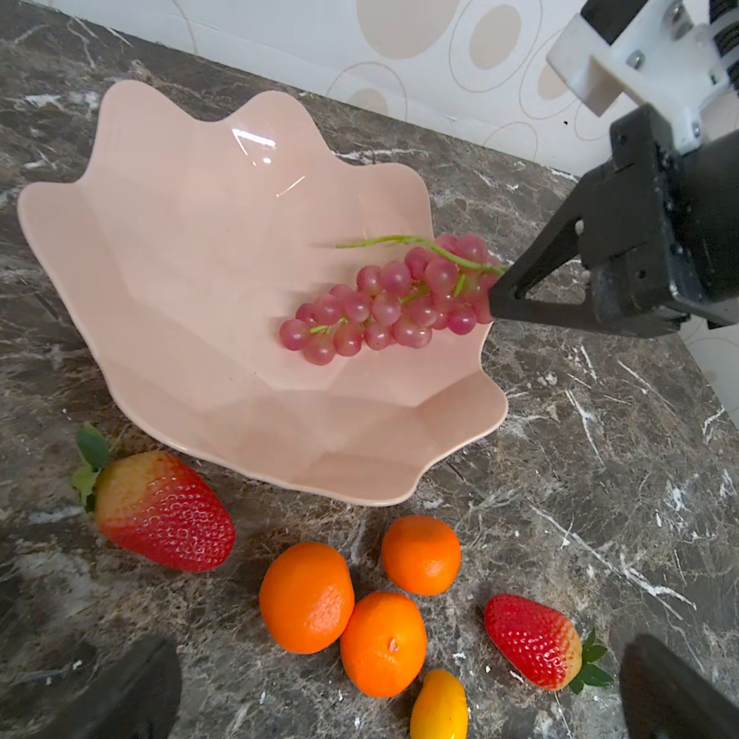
1. To spot the glossy pale pink scalloped bowl at (175, 245) near the beginning of an edge-to-edge sweep of the photo, should the sweep begin at the left or right edge? Format: JSON
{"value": "left"}
2. If the glossy pale pink scalloped bowl at (175, 245) is the target, which direction of camera turn would correct the aim, left or right? Format: JSON
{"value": "left"}
